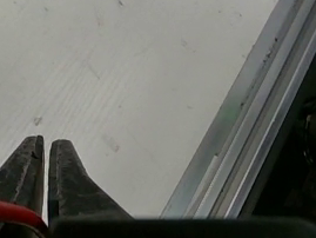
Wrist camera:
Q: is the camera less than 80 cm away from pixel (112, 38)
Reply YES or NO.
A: YES
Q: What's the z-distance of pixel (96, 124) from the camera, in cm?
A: Close to 30.0 cm.
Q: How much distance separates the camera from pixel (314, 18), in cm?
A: Maybe 41.6 cm.
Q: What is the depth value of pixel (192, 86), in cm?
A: Roughly 34.2 cm from the viewpoint.
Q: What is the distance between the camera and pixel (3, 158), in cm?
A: About 26.6 cm from the camera.
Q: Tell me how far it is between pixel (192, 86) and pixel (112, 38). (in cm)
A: It's about 7.0 cm.
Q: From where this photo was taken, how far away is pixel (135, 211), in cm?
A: The depth is 31.0 cm.
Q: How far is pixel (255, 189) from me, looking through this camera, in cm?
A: I'd say 36.3 cm.
